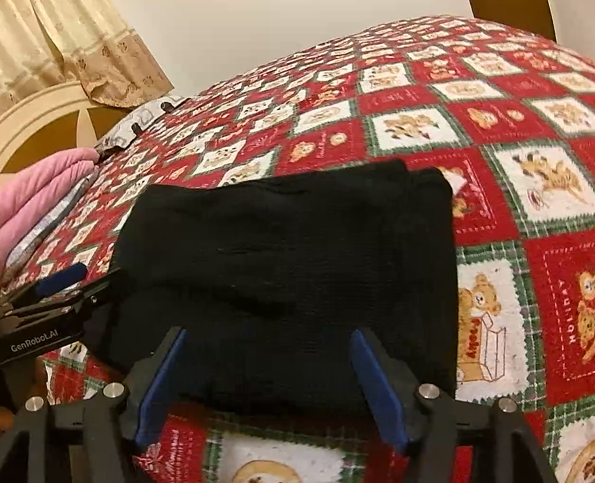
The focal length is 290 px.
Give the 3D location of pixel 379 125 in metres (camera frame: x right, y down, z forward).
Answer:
(0.089, -0.124, 0.287)

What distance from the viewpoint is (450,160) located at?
20.6 centimetres

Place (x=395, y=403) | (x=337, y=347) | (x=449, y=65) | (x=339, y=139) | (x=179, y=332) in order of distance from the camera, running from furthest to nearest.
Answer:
(x=449, y=65), (x=339, y=139), (x=337, y=347), (x=179, y=332), (x=395, y=403)

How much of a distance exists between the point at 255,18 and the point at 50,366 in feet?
7.581

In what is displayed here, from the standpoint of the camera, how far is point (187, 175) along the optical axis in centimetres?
41.0

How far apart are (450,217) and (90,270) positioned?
1.339ft

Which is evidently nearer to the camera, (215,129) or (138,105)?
(215,129)

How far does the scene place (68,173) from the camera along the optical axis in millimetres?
800

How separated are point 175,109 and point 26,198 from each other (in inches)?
34.85

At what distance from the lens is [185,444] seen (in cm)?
14.5

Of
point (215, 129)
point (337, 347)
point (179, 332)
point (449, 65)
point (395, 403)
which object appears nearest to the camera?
point (395, 403)

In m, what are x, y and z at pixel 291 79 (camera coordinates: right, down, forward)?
(-0.006, -0.400, 0.648)

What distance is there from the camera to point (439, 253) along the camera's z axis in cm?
14.9

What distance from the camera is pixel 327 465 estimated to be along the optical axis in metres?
0.116

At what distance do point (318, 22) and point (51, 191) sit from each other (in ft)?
6.515

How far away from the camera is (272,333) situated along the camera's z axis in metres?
0.154

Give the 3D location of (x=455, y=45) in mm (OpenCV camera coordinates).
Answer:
(361, -434, 471)

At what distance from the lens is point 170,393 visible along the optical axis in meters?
0.081

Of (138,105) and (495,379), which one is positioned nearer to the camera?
(495,379)

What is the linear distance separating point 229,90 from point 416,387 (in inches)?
41.42

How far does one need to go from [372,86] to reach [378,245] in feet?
1.115

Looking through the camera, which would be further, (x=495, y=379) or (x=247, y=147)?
(x=247, y=147)

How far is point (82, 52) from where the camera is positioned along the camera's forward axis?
1147 mm
